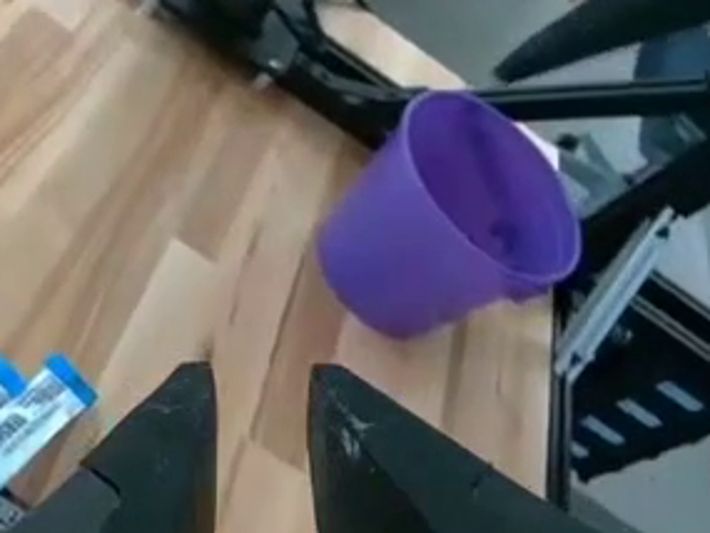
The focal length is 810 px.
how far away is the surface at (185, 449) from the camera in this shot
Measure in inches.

~3.0 in.

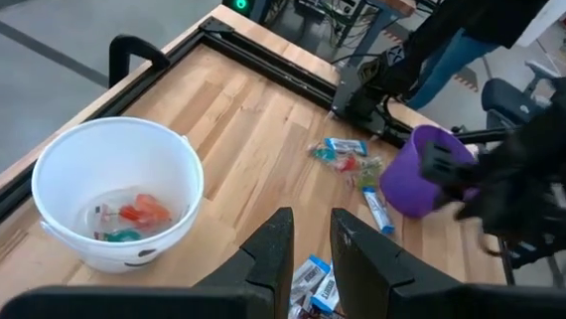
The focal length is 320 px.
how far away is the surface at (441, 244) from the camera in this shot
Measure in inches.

~22.7 in.

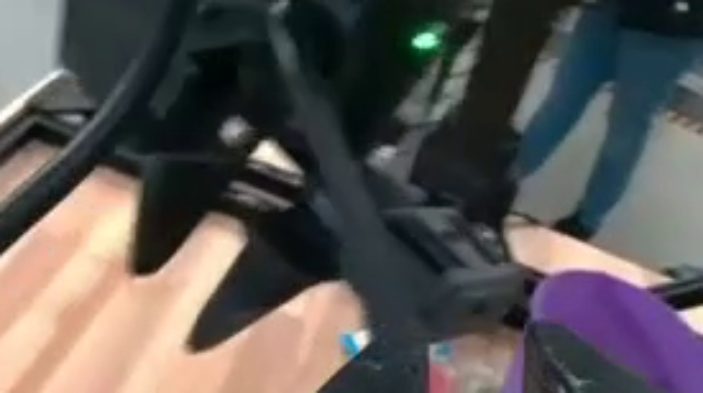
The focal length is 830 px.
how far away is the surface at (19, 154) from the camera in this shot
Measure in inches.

~28.4 in.

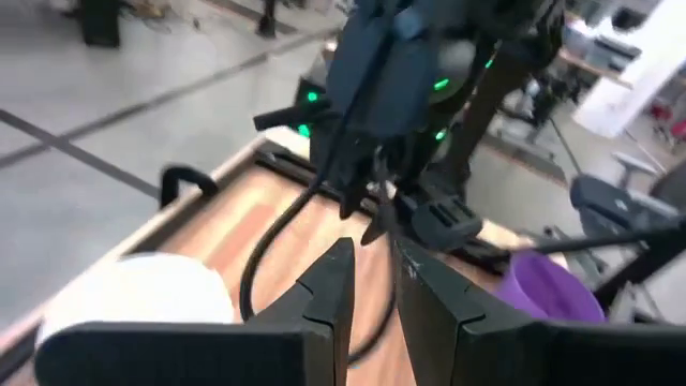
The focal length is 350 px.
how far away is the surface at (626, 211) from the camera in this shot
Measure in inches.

~75.8 in.

